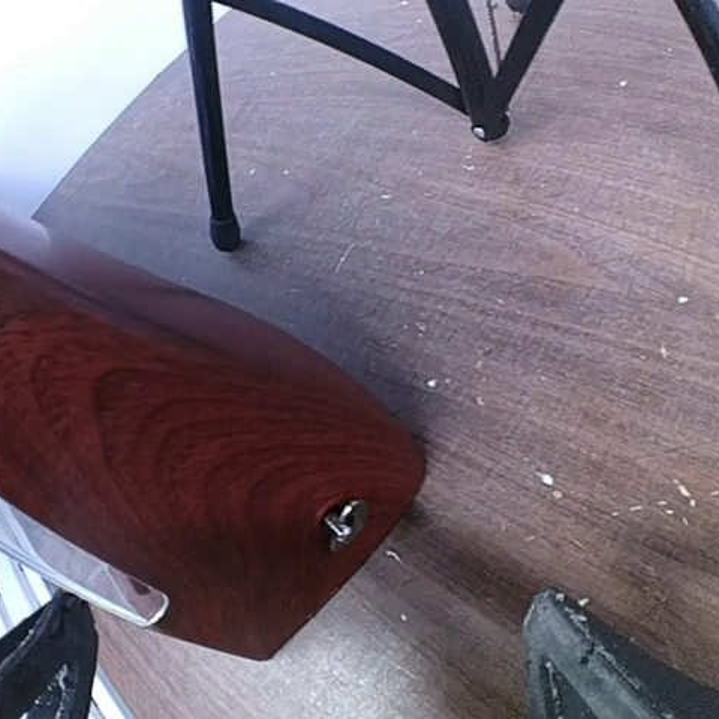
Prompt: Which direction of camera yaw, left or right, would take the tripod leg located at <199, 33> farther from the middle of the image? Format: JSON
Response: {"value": "right"}

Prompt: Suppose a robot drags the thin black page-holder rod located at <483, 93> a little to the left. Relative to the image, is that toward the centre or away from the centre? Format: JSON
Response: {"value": "toward the centre"}

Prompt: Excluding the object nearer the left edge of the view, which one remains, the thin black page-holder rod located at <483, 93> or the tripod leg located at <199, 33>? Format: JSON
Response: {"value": "the thin black page-holder rod"}

